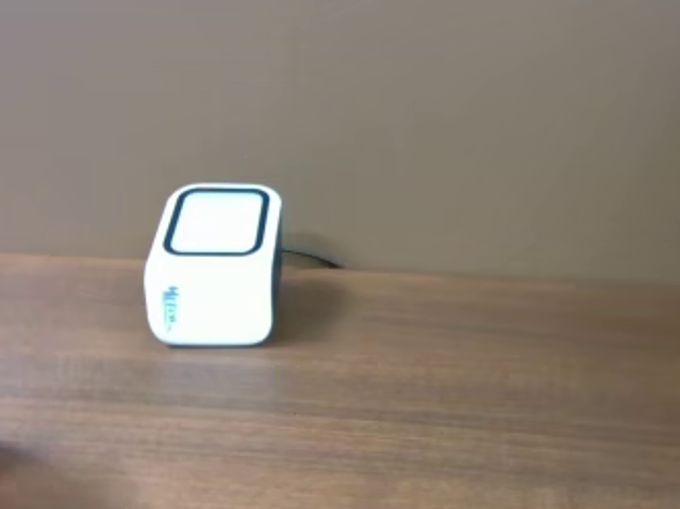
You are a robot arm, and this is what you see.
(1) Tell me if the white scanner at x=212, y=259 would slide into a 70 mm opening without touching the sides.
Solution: No.
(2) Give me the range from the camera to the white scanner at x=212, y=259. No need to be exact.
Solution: 19 in.
